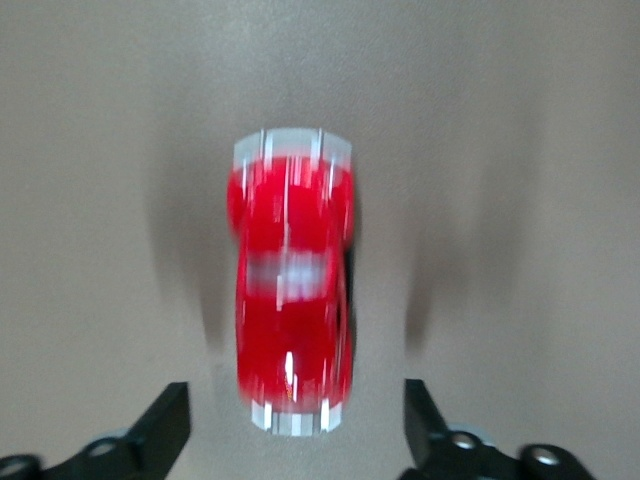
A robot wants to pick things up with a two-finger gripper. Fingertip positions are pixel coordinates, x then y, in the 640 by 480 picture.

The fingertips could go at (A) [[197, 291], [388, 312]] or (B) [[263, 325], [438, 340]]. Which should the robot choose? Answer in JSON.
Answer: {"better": "A", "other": "finger_hits_object"}

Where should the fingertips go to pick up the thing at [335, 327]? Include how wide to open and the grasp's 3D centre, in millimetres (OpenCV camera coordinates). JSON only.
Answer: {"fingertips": [[208, 303], [374, 303]], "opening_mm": 62, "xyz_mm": [-12, 22, 144]}

